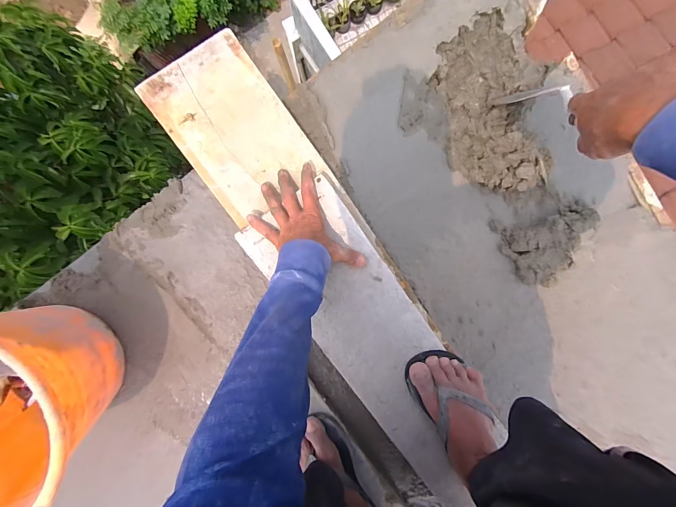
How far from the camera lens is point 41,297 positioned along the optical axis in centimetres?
54.7

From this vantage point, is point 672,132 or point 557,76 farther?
point 557,76

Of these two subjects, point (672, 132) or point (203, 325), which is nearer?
point (672, 132)

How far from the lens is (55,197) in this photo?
201.4 centimetres

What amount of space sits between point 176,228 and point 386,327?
0.389m

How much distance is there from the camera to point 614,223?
570 mm

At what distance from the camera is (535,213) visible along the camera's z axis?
552mm

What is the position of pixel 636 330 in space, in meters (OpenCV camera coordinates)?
(0.532, 0.138, 0.579)

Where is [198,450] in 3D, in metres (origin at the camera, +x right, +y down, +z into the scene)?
(-0.103, 0.145, 0.240)

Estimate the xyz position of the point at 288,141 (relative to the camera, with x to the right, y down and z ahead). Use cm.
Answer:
(-7.9, -17.8, 52.0)

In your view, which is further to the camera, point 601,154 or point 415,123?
point 415,123

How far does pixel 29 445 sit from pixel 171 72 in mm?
549

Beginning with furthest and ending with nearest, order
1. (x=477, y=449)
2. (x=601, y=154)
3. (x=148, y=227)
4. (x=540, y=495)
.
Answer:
(x=148, y=227)
(x=477, y=449)
(x=540, y=495)
(x=601, y=154)

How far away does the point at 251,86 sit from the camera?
50.2cm

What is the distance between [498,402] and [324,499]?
0.341 metres

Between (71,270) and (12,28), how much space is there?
2.379 m

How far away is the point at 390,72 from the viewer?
52.7 cm

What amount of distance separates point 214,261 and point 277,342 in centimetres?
28.6

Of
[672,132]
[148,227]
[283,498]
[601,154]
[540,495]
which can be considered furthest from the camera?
[148,227]

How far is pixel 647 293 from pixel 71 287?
0.995m

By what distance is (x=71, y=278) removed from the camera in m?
0.542

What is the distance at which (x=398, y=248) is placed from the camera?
1.862 feet

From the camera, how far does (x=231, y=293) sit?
56.5cm
